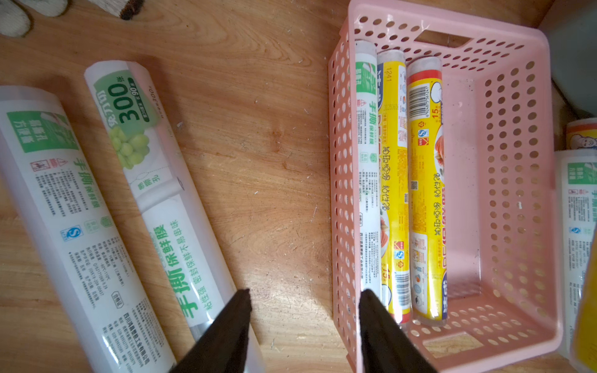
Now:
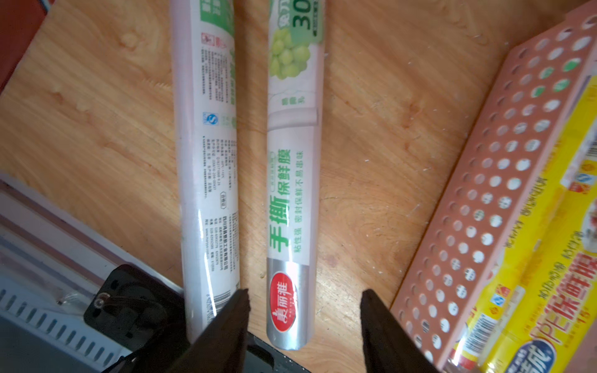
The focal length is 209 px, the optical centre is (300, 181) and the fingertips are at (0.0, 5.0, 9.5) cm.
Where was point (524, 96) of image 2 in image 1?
[340, 97]
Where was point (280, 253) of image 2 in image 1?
[194, 318]
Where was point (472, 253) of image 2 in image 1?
[350, 231]
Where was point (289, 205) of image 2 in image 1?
[183, 272]
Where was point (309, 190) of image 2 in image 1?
[199, 249]
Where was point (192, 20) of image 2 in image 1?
[15, 156]
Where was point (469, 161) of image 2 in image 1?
[334, 157]
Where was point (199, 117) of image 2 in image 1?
[57, 238]
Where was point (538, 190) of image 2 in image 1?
[387, 157]
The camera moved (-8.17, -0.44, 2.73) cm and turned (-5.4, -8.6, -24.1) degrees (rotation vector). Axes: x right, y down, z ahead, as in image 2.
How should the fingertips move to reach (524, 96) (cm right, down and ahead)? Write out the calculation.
Same point in image 1: (340, 97)
Lens distortion: small
Corrected for the turn = (340, 97) rotated by (5.4, 8.6, 24.1) degrees = (414, 102)
Parallax in x = 414 − 524 = -110 px
Pixels from centre = 414 − 300 = 114 px
Depth = (focal length × move right − pixels from centre × move ahead) / parallax = (209 × (-8.17) − 114 × 2.73) / (-110) = (-1707.53 − 311.22) / (-110) = -2018.75 / (-110) = 18.4 cm
Right of the camera ≈ 19.8 cm
Down from the camera ≈ -7.0 cm
From the fingertips = (right, down, depth) − fingertips = (19.8, -7.0, 18.4) − (0.0, 5.0, 9.5) = (19.8, -12.0, 8.9) cm
Between the fingers? no
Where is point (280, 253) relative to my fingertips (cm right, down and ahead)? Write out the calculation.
Same point in image 1: (194, 318)
Lens distortion: small
Corrected for the turn = (194, 318) rotated by (5.4, 8.6, 24.1) degrees = (197, 241)
Parallax in x = 197 − 280 = -83 px
Pixels from centre = 197 − 300 = -103 px
Depth = (focal length × move right − pixels from centre × move ahead) / parallax = (209 × (-8.17) − (-103) × 2.73) / (-83) = (-1707.53 − (-281.19)) / (-83) = -1426.34 / (-83) = 17.2 cm
Right of the camera ≈ -1.6 cm
Down from the camera ≈ 5.6 cm
From the fingertips = (right, down, depth) − fingertips = (-1.6, 5.6, 17.2) − (0.0, 5.0, 9.5) = (-1.6, 0.6, 7.7) cm
Between the fingers? no
